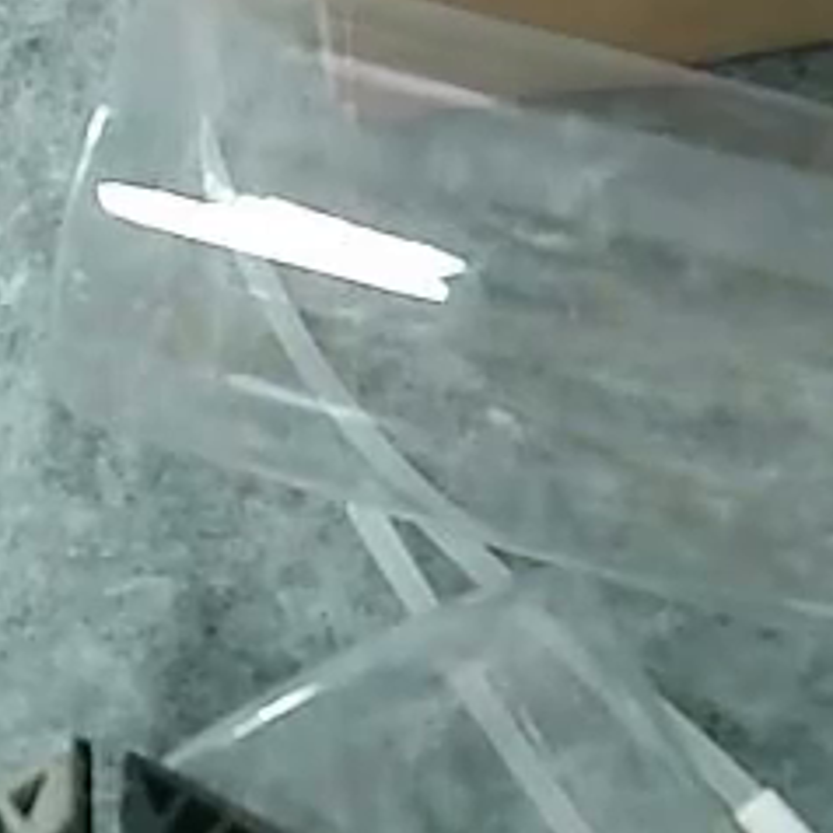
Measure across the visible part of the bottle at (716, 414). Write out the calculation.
Physical span ≈ 5.0 cm
Endpoints: (669, 594), (799, 104)
Span in the image = √((799 − 669)² + (594 − 104)²) = 507 px
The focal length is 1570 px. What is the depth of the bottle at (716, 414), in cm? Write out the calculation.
Distance = focal length × physical span ÷ span in the image = 1570 × 5.0 ÷ 507 = 15.5 cm
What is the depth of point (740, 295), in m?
0.148
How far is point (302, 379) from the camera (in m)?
0.160
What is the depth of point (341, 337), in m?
0.157
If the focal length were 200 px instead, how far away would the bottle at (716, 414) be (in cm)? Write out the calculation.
Distance = focal length × physical span ÷ span in the image = 200 × 5.0 ÷ 507 = 2.0 cm
